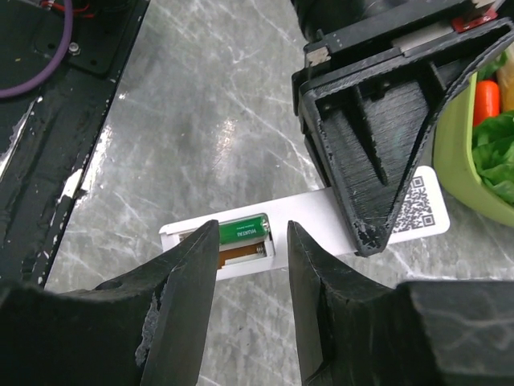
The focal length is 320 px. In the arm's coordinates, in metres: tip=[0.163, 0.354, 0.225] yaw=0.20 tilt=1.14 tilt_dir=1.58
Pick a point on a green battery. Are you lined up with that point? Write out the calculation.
Green battery: pixel (255, 227)
Where the gripper would land if it went straight down: (240, 233)
Error right in the image: about 0.007 m
Error up in the image: about 0.004 m
Image right, in the arm's axes = (cos(yaw), sin(yaw)) = (cos(0.20), sin(0.20)) = (0.980, 0.199)
Image up, in the arm's axes = (-sin(yaw), cos(yaw)) = (-0.199, 0.980)
Move = error right * image right + error up * image up = 0.007 * (0.980, 0.199) + 0.004 * (-0.199, 0.980) = (0.006, 0.005) m
New position = tip + move = (0.163, 0.354) + (0.006, 0.005) = (0.169, 0.359) m
Distance to move = sqrt(0.006^2 + 0.005^2) = 0.008 m
Lined up (within 0.02 m)? 0.008 < 0.02, so yes
